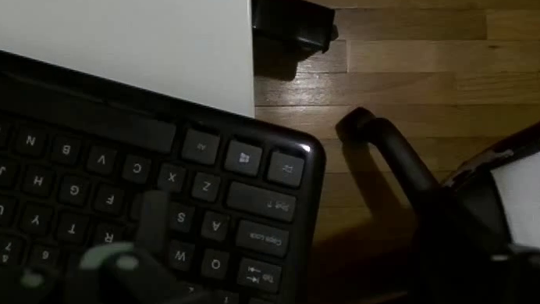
- Let me check the distance from the keyboard at x=35, y=148 to pixel x=91, y=114.
- Approximately 3.4cm.
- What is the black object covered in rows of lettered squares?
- It is a computer keyboard.
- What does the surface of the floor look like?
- The floor has a wood-grain look, with planks separated by thin seams.
- I'd like to know the distance between pixel x=360, y=155 and pixel x=23, y=196.
- About 90.1cm apart.
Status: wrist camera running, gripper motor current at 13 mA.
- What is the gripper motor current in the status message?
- The gripper motor current is 13 mA.
- Figure out whether the keyboard at x=35, y=148 or pixel x=360, y=155 is nearer the camera.
- It's the keyboard at x=35, y=148.
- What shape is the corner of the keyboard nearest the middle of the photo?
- The corner is rounded.
